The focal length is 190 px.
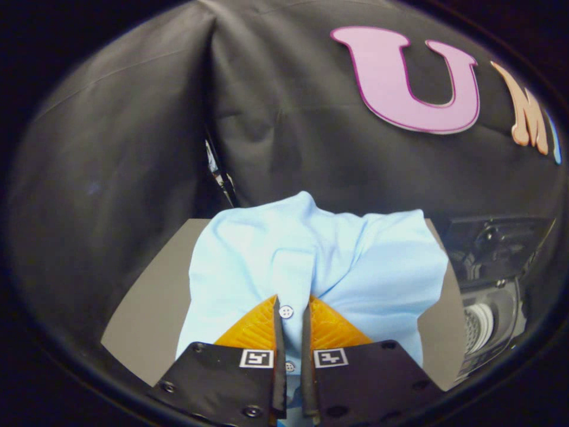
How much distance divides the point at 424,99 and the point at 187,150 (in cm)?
47.5

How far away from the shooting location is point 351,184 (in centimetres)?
44.4

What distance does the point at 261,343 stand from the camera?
0.240 ft

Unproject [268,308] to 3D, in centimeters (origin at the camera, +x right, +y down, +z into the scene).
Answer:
(-1.1, 7.0, 11.1)

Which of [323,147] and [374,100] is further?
[323,147]

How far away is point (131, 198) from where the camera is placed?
0.240 meters

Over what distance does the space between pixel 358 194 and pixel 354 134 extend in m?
0.171

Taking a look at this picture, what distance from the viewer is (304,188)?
494 mm

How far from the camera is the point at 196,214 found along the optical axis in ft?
1.234

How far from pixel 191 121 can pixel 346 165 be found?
1.136 feet

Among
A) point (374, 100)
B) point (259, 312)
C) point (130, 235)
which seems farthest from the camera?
point (374, 100)

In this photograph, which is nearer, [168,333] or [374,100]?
[168,333]

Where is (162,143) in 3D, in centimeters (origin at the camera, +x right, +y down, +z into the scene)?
(-21.0, -13.8, 26.3)

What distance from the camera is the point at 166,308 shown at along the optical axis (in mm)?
171

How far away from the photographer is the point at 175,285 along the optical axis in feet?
0.660

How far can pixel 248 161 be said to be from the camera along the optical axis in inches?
17.22

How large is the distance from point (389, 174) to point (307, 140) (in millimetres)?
205
